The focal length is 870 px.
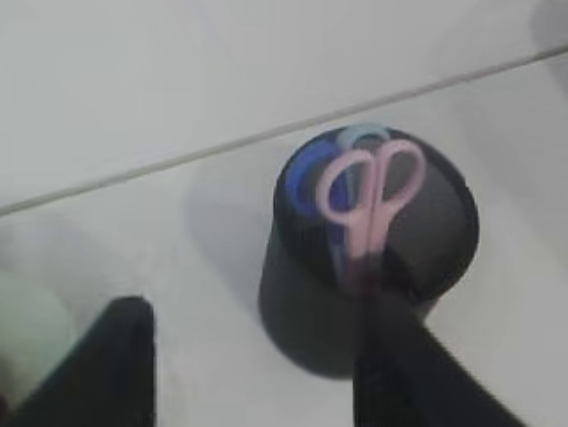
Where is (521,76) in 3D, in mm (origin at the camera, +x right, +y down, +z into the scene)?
(142, -82, 523)

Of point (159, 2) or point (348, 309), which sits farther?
point (159, 2)

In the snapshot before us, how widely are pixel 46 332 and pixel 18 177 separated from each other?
0.374ft

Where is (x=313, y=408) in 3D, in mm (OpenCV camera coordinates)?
(13, 91, 419)

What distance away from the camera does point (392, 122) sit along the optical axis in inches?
19.62

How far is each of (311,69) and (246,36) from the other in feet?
0.149

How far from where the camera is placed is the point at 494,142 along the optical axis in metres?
0.499

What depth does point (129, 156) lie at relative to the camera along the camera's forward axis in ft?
1.547

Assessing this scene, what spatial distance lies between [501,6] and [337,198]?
10.00 inches

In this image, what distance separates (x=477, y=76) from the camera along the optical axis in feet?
1.722

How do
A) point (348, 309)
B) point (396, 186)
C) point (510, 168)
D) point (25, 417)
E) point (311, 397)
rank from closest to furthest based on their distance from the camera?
point (25, 417)
point (348, 309)
point (396, 186)
point (311, 397)
point (510, 168)

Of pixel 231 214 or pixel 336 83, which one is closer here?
pixel 231 214

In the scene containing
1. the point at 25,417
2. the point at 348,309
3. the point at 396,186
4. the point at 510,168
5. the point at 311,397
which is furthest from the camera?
the point at 510,168

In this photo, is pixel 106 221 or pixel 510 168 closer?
pixel 106 221

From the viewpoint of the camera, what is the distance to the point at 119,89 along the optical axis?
49.2 cm

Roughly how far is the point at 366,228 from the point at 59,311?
0.451 feet

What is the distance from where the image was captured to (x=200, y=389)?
418mm

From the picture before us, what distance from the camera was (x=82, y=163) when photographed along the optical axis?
1.532ft

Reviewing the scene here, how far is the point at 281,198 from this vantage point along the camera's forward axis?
13.74 inches

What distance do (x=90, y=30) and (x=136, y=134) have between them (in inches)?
3.14

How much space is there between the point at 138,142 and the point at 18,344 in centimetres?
13.9

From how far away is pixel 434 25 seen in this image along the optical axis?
0.536 metres

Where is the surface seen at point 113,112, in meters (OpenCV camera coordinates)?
(-0.096, -0.057, 0.484)
